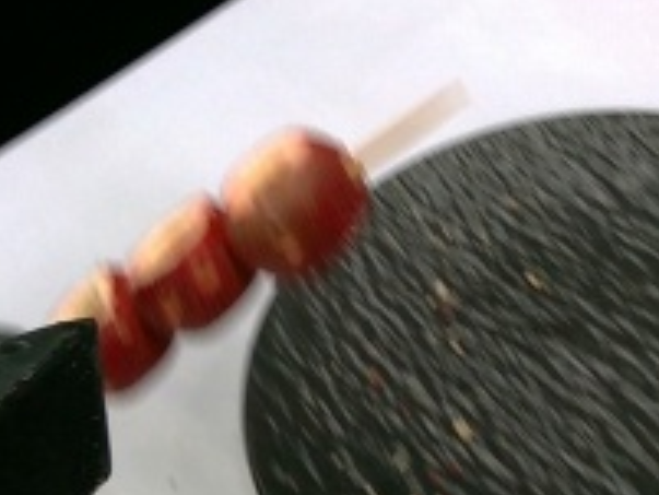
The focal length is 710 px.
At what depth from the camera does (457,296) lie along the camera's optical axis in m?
0.251

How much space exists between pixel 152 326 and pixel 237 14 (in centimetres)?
41.8

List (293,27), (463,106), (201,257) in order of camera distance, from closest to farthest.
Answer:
(201,257) < (463,106) < (293,27)

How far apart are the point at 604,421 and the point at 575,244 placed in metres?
0.072

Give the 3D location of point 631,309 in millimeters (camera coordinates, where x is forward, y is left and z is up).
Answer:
(222, -97, -20)

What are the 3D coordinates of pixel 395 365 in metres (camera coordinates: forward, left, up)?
(0.239, -0.022, -0.040)

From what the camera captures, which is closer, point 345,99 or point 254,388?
point 254,388

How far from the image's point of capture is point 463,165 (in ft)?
0.936

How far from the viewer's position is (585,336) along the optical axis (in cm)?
22.2

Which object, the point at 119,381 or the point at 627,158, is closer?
the point at 119,381

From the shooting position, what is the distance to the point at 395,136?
35.5 cm

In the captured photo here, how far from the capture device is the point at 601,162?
0.264 metres

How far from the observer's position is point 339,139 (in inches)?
14.56

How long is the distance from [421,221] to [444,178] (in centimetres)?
2.2

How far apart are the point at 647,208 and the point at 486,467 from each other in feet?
0.368

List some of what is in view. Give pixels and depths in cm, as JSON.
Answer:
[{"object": "skewered fruit", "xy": [221, 247], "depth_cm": 15.0}]

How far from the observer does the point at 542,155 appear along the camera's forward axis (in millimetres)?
276

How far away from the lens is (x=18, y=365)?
0.263 feet
